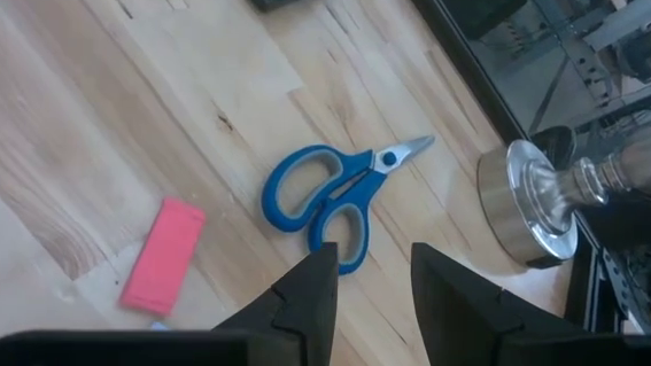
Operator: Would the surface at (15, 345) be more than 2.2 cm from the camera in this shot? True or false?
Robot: true
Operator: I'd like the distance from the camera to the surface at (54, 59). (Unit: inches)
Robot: From where the picture was taken, the surface at (54, 59) is about 6.7 in away.
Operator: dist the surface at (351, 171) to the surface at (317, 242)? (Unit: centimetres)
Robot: The direct distance between the surface at (351, 171) and the surface at (317, 242) works out to 5.9 cm.
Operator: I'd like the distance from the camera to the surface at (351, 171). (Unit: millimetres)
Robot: In camera coordinates, the surface at (351, 171) has a depth of 241 mm.
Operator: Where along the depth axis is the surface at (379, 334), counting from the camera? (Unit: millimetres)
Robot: Looking through the camera, the surface at (379, 334) is about 219 mm away.
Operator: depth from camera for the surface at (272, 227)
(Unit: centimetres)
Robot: From the lens, the surface at (272, 227) is about 20.3 cm away.
